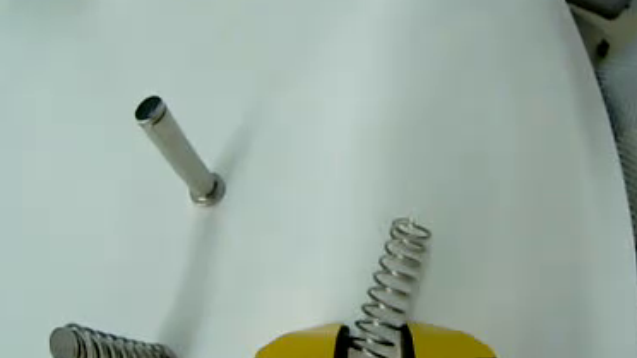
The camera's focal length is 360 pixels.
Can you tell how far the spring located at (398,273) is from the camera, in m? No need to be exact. 0.13 metres
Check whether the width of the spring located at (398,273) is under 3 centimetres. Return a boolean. true
